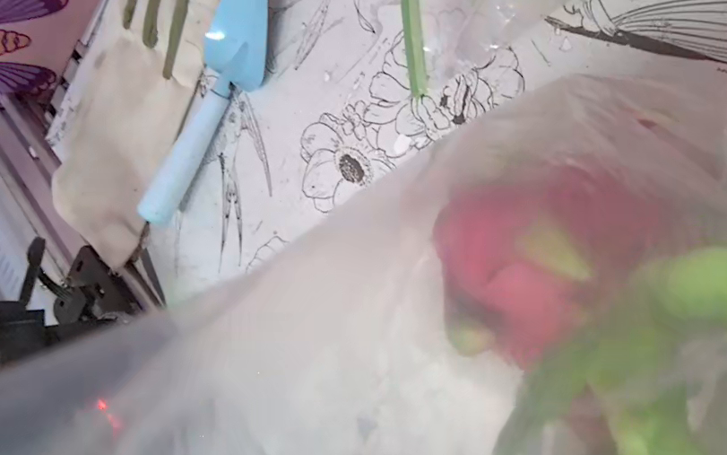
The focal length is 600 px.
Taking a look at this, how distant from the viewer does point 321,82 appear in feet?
1.419

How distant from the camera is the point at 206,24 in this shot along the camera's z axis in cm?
49.1

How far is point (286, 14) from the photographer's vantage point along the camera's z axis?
1.493 ft

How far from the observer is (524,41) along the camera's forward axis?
13.30 inches

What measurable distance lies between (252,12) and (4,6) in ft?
1.054

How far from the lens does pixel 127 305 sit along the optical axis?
1.778ft

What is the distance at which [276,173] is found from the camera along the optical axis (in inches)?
18.00

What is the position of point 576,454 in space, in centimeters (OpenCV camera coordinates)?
(8.0, 7.8, 22.4)

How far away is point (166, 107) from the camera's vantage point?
20.56 inches

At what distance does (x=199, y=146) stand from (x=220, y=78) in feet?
0.169

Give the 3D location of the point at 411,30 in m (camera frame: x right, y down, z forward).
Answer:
(0.028, -0.107, 0.341)

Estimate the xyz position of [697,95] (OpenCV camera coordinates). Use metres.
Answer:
(0.171, -0.062, 0.279)

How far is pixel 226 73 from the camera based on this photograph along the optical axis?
476 mm

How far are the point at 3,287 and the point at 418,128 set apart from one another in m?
0.483

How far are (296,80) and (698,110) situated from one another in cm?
27.8

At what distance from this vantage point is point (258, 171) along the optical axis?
468 mm
